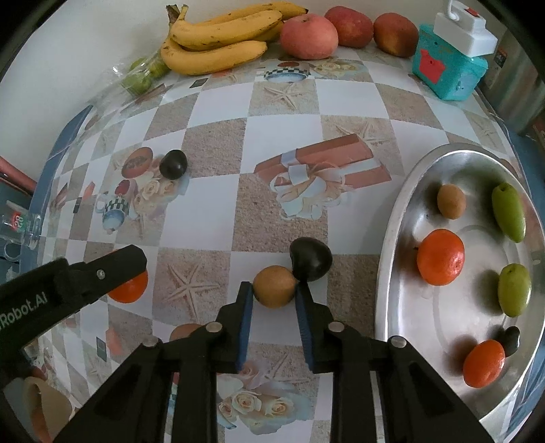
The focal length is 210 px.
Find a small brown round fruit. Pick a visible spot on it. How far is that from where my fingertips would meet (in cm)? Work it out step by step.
Where the fingertips would meet: pixel (273, 292), depth ≈ 12.9 cm
Small brown round fruit: pixel (275, 282), depth ≈ 11.4 cm
Ahead = object depth - fingertip depth = 11.4 - 12.9 = -1.5 cm
Right of the fingertips ≈ 0.1 cm
Down from the fingertips ≈ -1.0 cm
Straight-line distance = √(ahead² + right² + down²) = √((-1.5)² + 0.1² + (-1.0)²) = 1.8 cm
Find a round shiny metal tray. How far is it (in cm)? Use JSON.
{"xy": [428, 309], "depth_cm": 11.0}
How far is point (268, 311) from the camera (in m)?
0.13
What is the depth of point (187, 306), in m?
0.14
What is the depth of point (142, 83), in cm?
22.4
